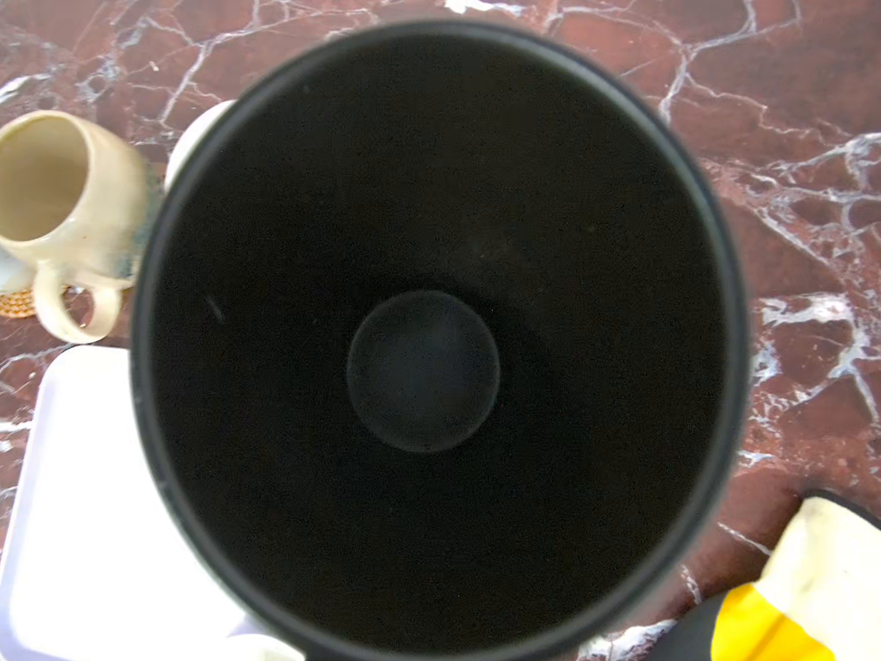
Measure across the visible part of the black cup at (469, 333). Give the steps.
Actual span ≈ 8.6 cm
Endpoints: (163, 497), (715, 203)
Span in the image = √((715 − 163)² + (497 − 203)²) = 625 px
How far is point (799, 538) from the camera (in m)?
0.221
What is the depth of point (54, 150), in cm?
26.4
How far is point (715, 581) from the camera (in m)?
0.237
